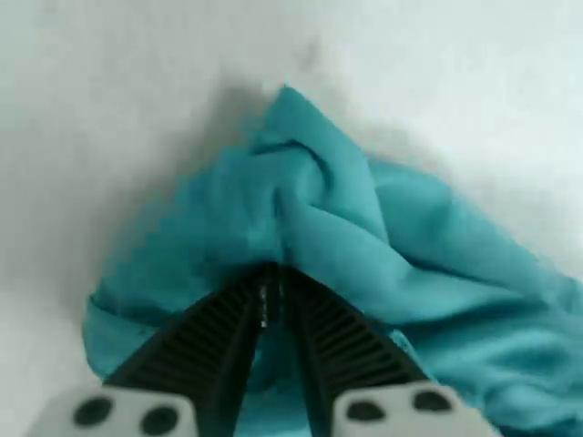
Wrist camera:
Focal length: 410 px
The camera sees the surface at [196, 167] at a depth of 0.14 meters.
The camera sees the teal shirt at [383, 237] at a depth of 0.13 meters.
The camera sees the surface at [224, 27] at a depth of 0.13 meters.
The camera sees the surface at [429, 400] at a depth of 0.08 meters.
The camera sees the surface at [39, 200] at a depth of 0.15 meters.
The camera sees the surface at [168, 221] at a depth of 0.14 meters.
